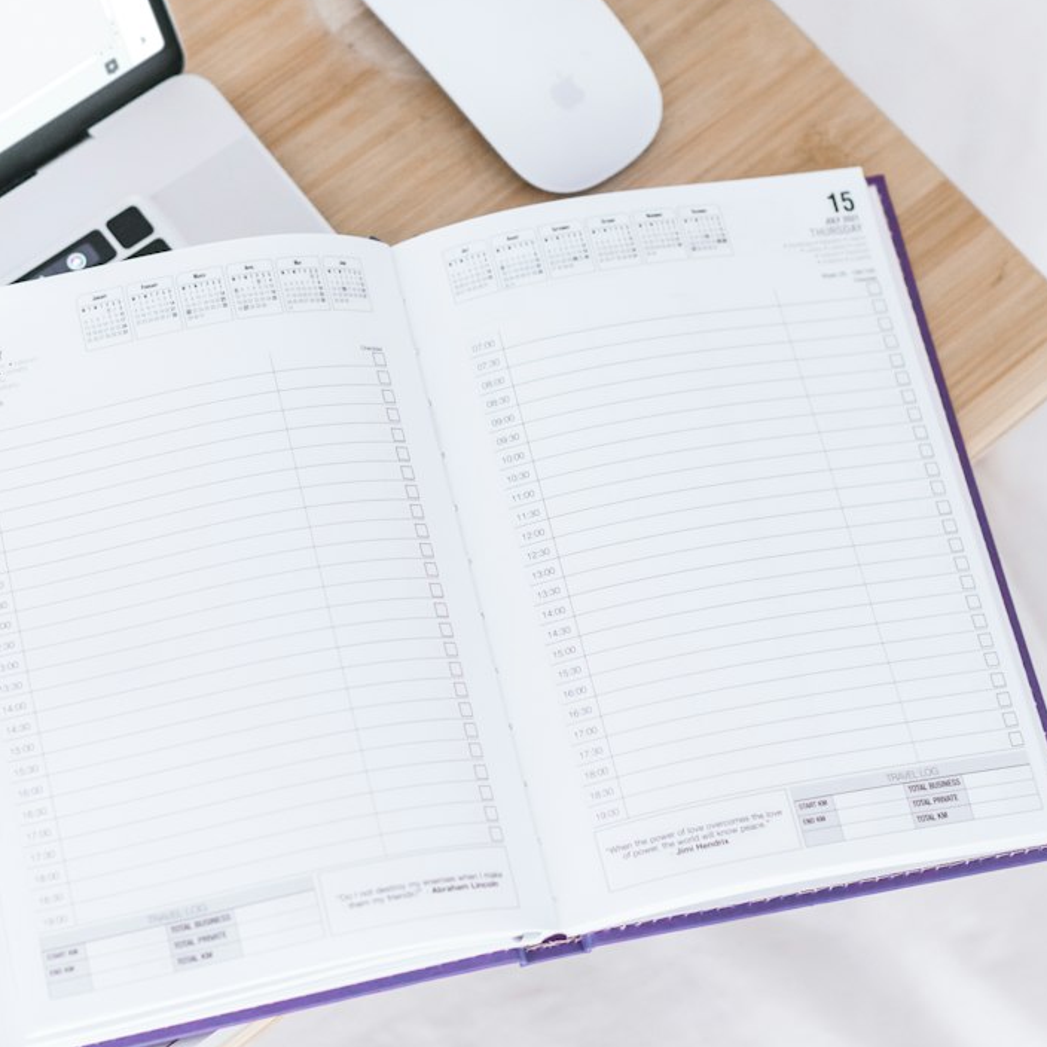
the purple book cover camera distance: 0.783 meters
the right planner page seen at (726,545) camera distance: 0.811 meters
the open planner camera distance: 0.805 meters
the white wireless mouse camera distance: 0.900 meters
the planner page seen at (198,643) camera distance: 0.786 meters
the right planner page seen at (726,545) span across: 0.139 meters
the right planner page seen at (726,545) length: 0.200 meters
